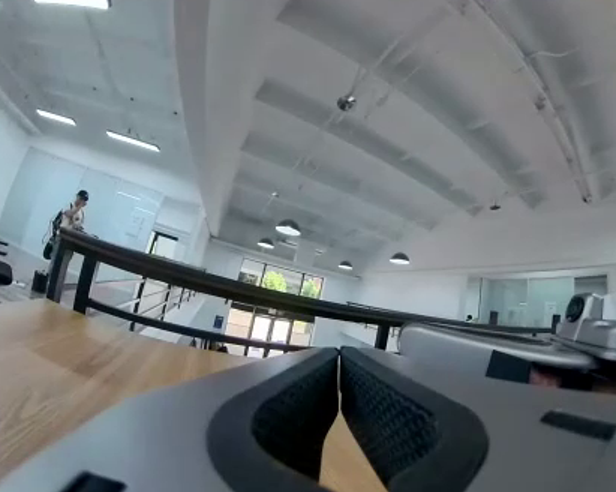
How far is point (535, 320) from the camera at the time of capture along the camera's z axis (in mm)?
4327

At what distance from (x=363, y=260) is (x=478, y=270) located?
11.830ft

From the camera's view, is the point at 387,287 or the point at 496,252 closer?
the point at 496,252

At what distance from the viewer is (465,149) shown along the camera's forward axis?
3184 millimetres

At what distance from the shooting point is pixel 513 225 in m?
4.224

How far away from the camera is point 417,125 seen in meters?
3.110

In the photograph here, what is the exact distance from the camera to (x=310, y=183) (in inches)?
226.39

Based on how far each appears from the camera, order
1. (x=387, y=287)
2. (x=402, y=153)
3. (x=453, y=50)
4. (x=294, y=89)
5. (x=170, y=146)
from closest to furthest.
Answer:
(x=453, y=50) → (x=294, y=89) → (x=402, y=153) → (x=170, y=146) → (x=387, y=287)

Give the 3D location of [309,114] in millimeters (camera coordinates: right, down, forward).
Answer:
(-21, -2240, 3562)

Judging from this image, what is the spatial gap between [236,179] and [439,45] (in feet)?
18.473

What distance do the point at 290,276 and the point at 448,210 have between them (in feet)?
16.773

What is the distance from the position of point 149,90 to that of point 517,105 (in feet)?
20.550

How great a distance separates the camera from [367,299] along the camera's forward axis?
7.180 meters

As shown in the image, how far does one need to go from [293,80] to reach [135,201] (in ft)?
15.492

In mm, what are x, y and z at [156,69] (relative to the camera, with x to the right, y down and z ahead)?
(-2718, -2966, 3011)

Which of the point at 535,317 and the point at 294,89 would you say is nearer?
the point at 294,89

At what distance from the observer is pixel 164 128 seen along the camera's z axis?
4701 millimetres

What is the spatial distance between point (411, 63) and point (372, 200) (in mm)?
3651

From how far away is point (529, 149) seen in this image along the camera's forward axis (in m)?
2.507

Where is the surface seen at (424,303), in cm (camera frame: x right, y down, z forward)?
(331.5, 169.8, 588.5)

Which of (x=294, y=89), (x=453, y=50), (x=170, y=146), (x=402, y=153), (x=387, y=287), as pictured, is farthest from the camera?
(x=387, y=287)

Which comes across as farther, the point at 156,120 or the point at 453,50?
the point at 156,120

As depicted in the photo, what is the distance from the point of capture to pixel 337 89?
9.710ft
